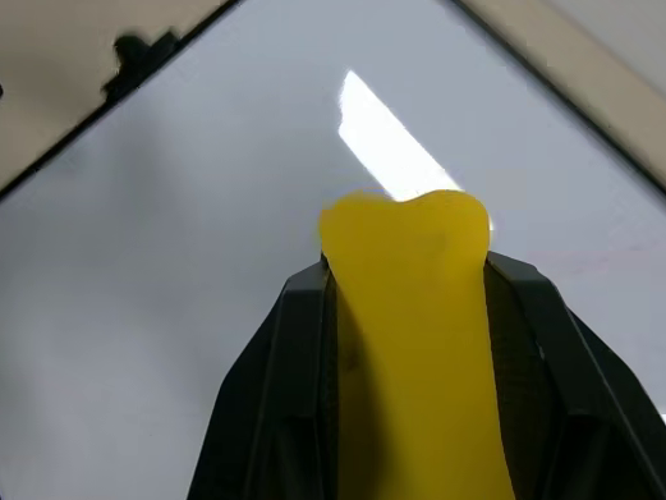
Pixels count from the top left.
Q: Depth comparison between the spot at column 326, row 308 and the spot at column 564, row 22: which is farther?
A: the spot at column 564, row 22
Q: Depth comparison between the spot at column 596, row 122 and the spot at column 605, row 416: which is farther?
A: the spot at column 596, row 122
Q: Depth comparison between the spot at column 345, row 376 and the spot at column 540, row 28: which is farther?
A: the spot at column 540, row 28
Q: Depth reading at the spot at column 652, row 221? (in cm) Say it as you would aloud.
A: twelve centimetres
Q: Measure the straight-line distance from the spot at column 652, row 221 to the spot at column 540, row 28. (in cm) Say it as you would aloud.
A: seven centimetres
